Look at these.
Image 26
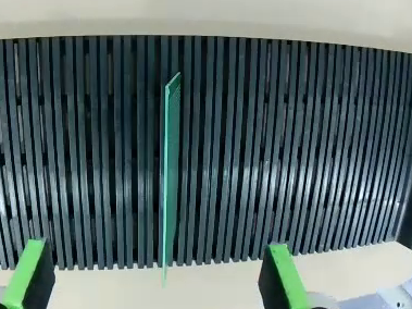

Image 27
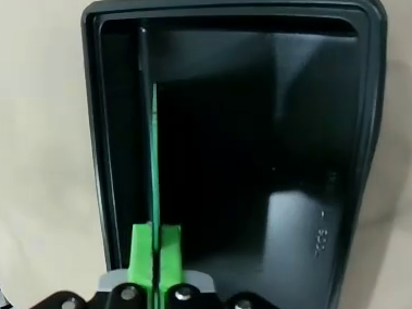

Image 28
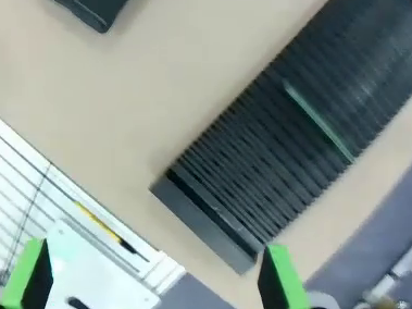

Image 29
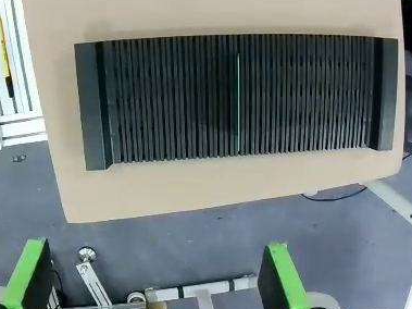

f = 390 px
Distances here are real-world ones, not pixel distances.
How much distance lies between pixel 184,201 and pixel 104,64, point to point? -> ~24.8 cm.
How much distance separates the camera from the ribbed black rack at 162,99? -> ~54.2 cm.
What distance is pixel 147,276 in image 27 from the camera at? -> ~11.7 cm.
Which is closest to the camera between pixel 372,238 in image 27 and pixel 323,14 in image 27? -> Pixel 323,14 in image 27.
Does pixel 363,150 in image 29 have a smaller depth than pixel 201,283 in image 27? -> No.
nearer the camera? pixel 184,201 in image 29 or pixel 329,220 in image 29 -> Pixel 184,201 in image 29.
